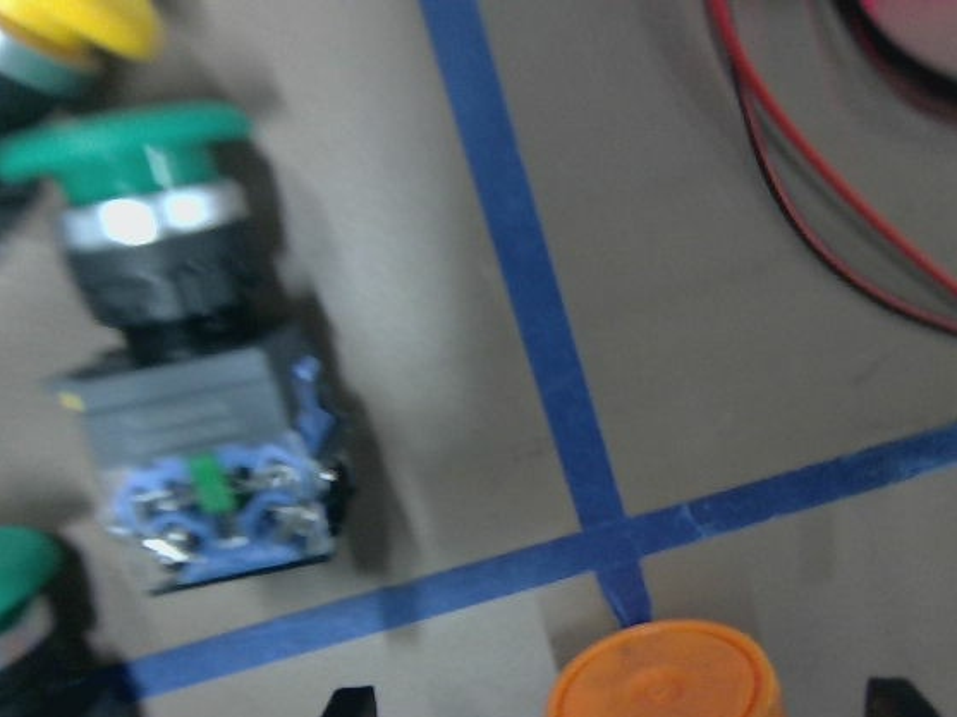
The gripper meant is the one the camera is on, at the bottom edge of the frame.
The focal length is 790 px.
distance gripper fingertips→the green-capped push-button near (141, 150)? 0.134 m
